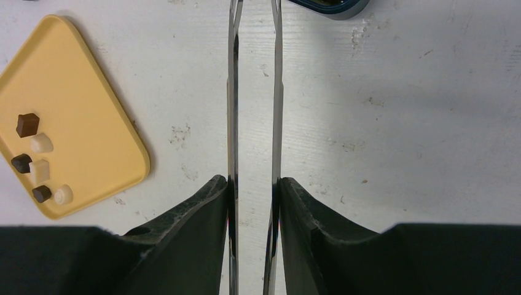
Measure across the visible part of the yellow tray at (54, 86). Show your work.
Actual size ≈ 22.6 cm
Edge pixels: (17, 53), (101, 199)
Apparent size = √((101 − 17)² + (199 − 53)²) = 168 px
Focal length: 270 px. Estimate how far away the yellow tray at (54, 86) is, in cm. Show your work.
Distance = focal length × actual size / apparent size = 270 × 22.6 / 168 = 36.3 cm
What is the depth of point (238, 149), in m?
0.282
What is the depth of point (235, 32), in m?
0.240
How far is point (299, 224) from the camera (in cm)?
8.0
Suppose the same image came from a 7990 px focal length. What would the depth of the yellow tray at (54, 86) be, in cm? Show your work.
Distance = focal length × actual size / apparent size = 7990 × 22.6 / 168 = 1074.8 cm
